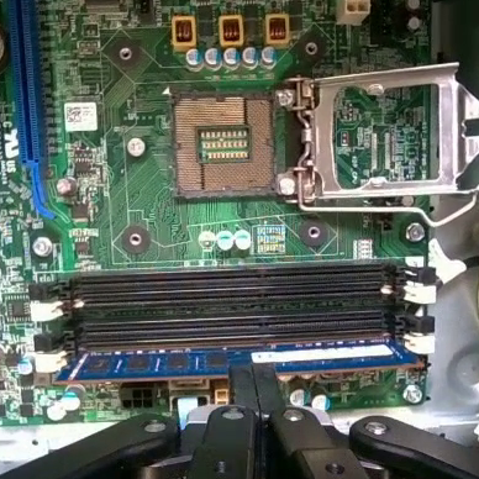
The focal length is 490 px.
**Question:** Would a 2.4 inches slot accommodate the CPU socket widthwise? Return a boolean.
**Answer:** True

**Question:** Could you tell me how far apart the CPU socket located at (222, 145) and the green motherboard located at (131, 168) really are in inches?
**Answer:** 1.5 inches.

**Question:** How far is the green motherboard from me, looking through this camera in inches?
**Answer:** 7.9 inches.

